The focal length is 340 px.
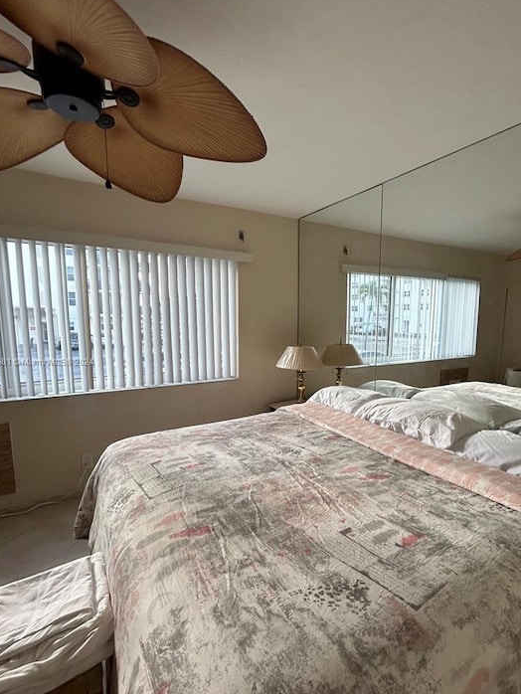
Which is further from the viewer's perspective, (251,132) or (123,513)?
(123,513)

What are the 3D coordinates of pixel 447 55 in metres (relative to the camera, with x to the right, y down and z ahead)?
(0.70, -1.07, 1.26)

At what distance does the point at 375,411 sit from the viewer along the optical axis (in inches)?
81.0

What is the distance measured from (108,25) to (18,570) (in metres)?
2.47

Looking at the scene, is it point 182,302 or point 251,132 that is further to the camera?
point 182,302

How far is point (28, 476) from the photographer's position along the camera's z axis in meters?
2.56

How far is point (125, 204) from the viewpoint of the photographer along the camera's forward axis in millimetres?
2745

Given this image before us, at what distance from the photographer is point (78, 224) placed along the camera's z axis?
2610 millimetres

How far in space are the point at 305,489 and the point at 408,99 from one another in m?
1.76

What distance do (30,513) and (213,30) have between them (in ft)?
9.81

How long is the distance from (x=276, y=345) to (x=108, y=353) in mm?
1536

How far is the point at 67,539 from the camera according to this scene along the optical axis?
2.19 m

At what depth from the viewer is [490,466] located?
139 centimetres

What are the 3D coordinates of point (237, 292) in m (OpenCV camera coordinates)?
(-0.20, -0.49, 3.19)

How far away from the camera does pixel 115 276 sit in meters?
2.74

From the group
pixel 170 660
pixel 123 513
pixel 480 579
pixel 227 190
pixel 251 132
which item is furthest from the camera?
pixel 227 190

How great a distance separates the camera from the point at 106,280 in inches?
107

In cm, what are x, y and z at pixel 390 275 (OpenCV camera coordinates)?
(100, -54, 257)

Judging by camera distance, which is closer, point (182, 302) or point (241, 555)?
point (241, 555)

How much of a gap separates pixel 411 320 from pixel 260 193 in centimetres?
154

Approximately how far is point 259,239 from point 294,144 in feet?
4.31

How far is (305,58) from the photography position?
1.34 meters

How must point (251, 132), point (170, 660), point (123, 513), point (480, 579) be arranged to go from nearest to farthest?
point (170, 660), point (480, 579), point (251, 132), point (123, 513)
